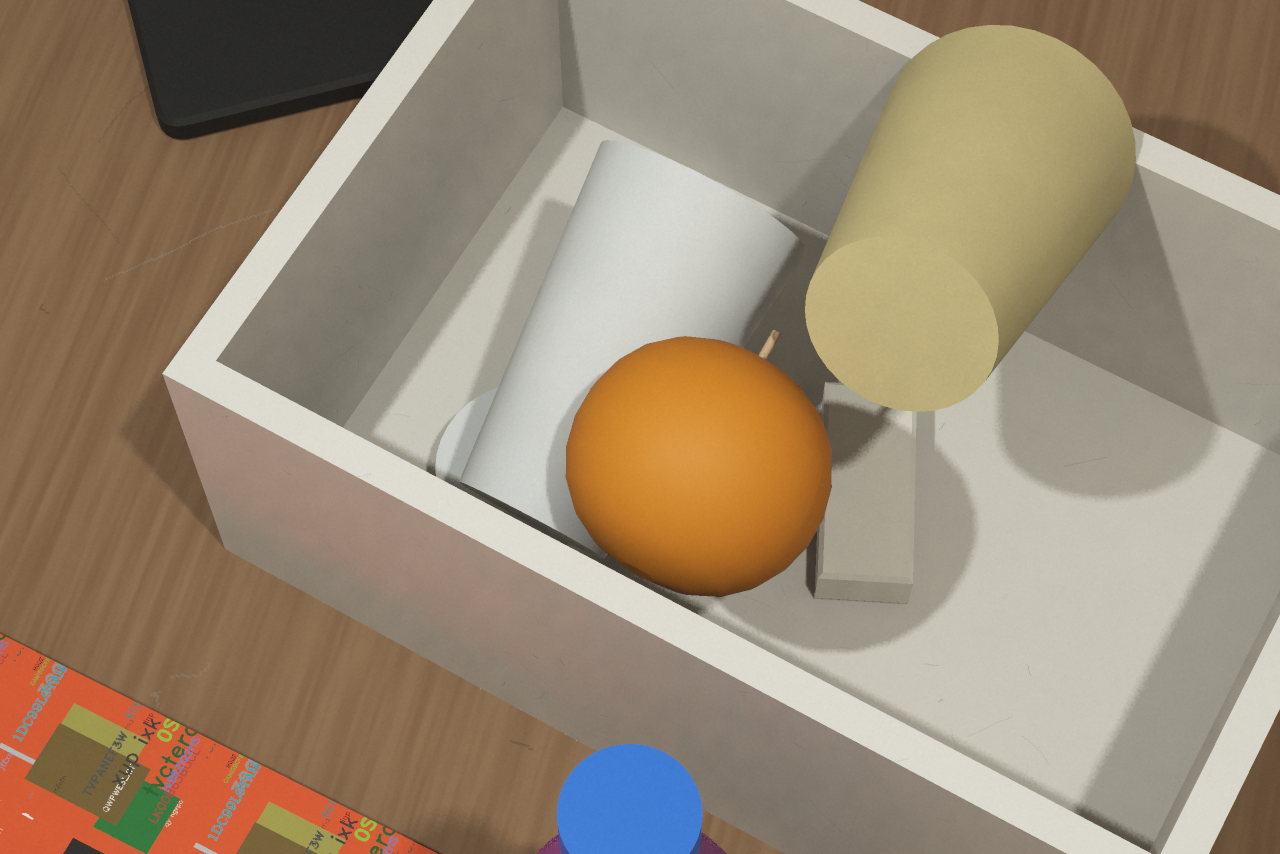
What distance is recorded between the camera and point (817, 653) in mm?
805

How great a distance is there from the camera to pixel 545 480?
0.743 m

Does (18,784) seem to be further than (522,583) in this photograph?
Yes

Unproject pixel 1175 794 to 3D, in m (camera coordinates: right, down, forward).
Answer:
(0.158, 0.109, 0.785)

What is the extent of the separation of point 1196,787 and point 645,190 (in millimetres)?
224

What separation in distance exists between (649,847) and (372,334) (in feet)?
1.028

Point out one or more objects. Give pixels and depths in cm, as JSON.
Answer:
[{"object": "cup", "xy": [967, 213], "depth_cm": 67.3}]

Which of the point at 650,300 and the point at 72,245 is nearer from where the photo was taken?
the point at 650,300

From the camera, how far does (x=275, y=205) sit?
87.7cm

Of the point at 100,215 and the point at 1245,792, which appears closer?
the point at 1245,792

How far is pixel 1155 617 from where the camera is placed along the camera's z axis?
810mm

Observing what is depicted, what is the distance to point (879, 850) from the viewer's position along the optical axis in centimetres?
73.2

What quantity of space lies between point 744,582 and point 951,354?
0.273ft

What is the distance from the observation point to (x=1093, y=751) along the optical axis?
791 mm

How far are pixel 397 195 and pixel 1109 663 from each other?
25.6 centimetres

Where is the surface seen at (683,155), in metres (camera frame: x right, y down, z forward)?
(0.014, -0.089, 0.874)

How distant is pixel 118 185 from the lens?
880mm

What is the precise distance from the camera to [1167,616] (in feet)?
2.657
